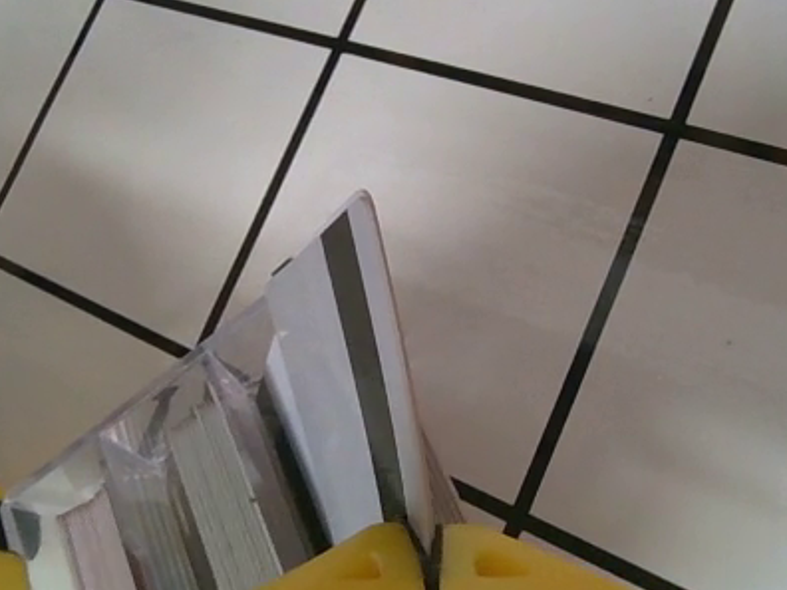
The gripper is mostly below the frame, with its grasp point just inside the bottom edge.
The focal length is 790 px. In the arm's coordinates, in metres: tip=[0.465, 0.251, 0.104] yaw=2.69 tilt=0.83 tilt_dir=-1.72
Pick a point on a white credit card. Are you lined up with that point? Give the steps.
White credit card: at (336, 374)
Where the gripper would land if lowered vertically: (563, 559)
Error right in the image ≈ -0.017 m
Error up in the image ≈ 0.027 m
Image right, in the arm's axes = (cos(yaw), sin(yaw)) = (cos(2.69), sin(2.69)) = (-0.900, 0.436)
Image up, in the arm's axes = (-sin(yaw), cos(yaw)) = (-0.436, -0.900)
Move = error right × image right + error up × image up = -0.017 × (-0.900, 0.436) + 0.027 × (-0.436, -0.900) = (0.004, -0.032) m
Target = tip + move = (0.465, 0.251) + (0.004, -0.032) = (0.469, 0.219) m
Distance to move = √(0.004² + (-0.032)²) = 0.032 m
Lined up (within 0.02 m)? 0.032 ≥ 0.02, so no
